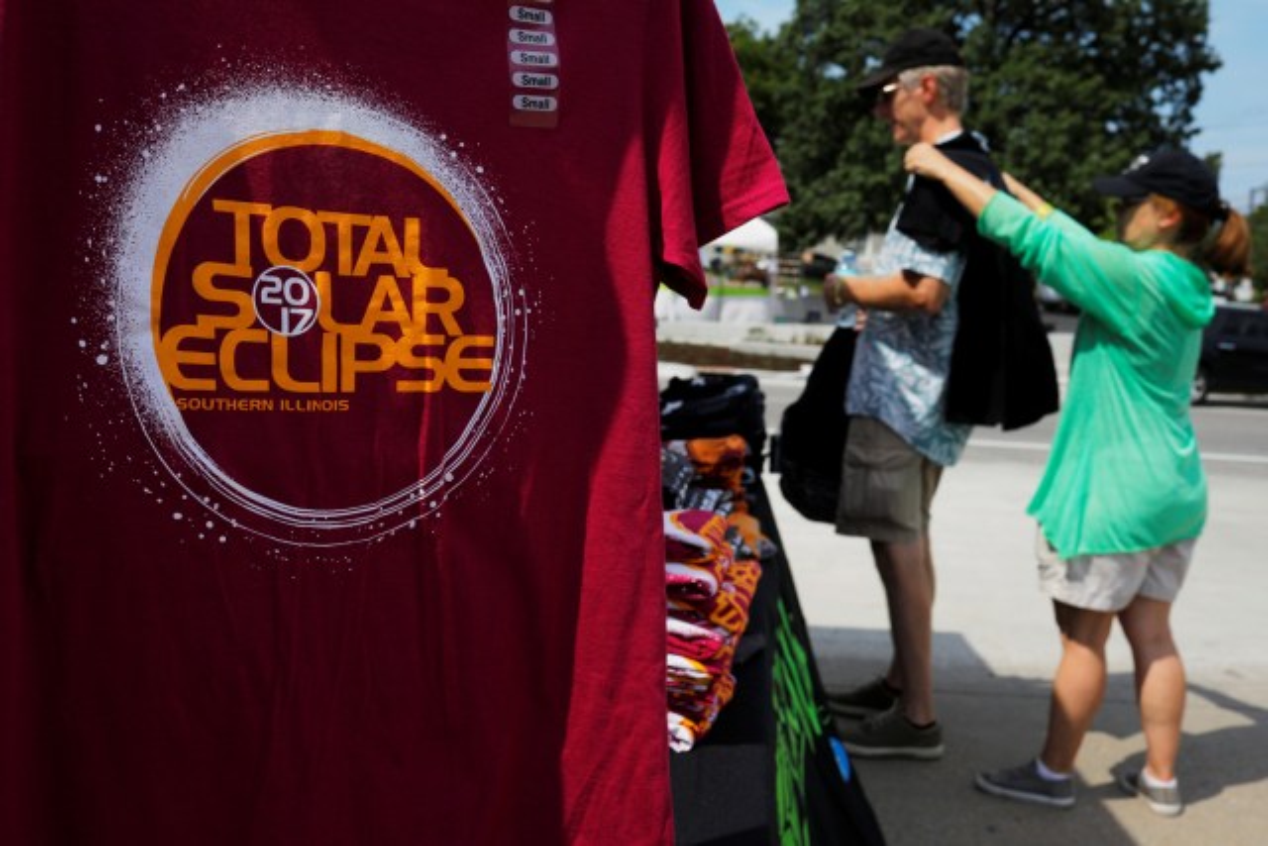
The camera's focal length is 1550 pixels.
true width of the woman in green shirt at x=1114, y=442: 0.3 m
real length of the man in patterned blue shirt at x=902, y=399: 1.8 m
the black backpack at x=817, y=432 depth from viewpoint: 4.2 m
